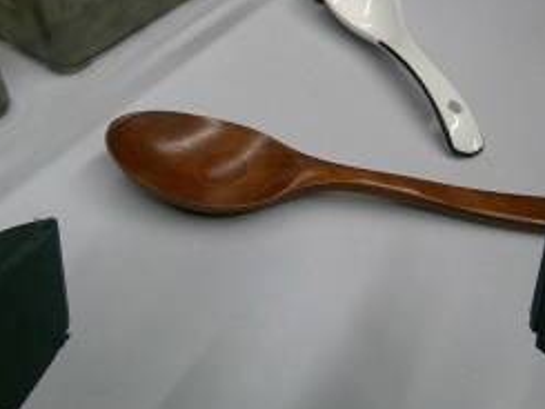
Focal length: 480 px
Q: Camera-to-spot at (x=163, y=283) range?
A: about 14.8 centimeters
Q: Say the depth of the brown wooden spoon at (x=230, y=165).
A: about 16.7 centimeters
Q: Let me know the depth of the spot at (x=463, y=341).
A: about 14.9 centimeters
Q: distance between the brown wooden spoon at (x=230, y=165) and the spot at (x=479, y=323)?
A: about 9.6 centimeters
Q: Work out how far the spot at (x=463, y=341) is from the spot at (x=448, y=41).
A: about 17.0 centimeters
